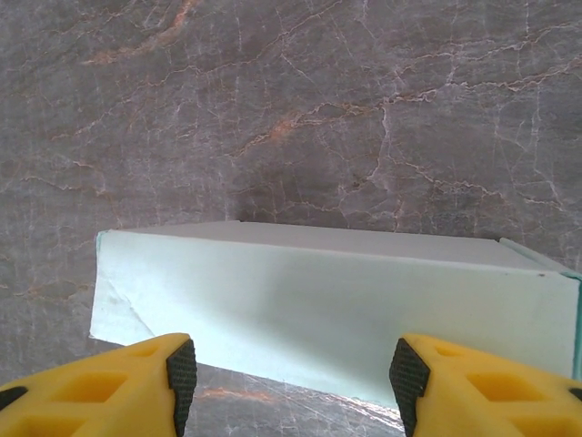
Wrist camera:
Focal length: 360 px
Input: The point at (x=292, y=20) closer than the point at (x=321, y=369)? Format: JSON
Output: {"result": false}
Input: how far is the point at (x=77, y=358) from the point at (x=248, y=80) in real life
Report lengths in mm. Format: JSON
Output: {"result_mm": 261}
Input: 700 mm: is the point at (x=5, y=209) farther than that from the camera? Format: JSON
Output: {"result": false}
Input: How far away does the point at (x=248, y=80) sit from the point where this was shot? Report lengths in mm. Format: JSON
Output: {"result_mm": 224}
Input: Tell which is farther away: the point at (x=396, y=30) or the point at (x=77, y=358). Format: JSON
Output: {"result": "point at (x=77, y=358)"}
Input: Could you tell me how far apart the point at (x=396, y=30) and the point at (x=321, y=369) really are? Report lengths in mm. Format: JSON
Output: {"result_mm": 173}
